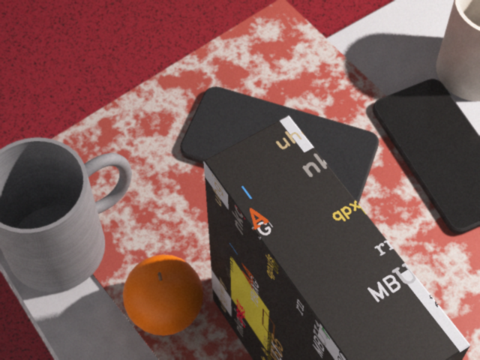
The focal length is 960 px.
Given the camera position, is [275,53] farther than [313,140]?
Yes

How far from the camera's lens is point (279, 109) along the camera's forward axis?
2.767 feet

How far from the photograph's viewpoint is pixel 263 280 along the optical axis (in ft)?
1.94

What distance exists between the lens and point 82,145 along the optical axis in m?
0.83

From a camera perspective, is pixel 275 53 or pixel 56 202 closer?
pixel 56 202

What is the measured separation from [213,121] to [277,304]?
285 millimetres

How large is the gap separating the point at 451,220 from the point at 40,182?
0.33 m

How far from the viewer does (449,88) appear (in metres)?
0.86

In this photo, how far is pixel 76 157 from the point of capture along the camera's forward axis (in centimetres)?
70.8

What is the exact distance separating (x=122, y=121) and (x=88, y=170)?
135 mm

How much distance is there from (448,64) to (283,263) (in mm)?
372

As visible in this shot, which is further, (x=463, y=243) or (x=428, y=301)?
(x=463, y=243)

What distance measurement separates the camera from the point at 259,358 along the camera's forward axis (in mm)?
709

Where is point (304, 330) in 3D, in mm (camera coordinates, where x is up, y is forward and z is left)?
(-88, 561, -38)

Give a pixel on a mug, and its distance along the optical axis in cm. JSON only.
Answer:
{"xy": [43, 199], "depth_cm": 78.9}

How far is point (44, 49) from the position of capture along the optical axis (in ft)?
5.47

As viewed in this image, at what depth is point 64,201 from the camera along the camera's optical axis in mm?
794

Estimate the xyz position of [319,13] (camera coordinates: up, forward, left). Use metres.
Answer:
(0.296, 1.707, -0.142)
